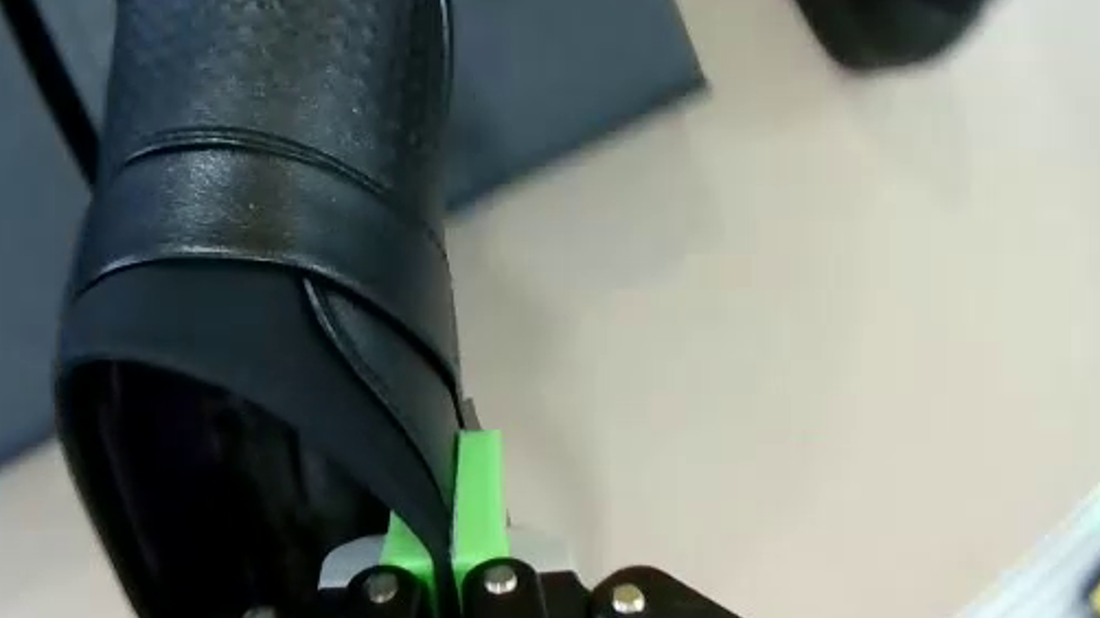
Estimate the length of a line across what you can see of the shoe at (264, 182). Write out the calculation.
Actual size ≈ 6.4 cm
Opposite edges: (98, 187), (442, 178)
Size in pixels = √((442 - 98)² + (187 - 178)²) = 344 px
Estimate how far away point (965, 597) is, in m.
0.371
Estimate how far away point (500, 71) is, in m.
0.277
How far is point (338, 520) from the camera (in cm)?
16.2
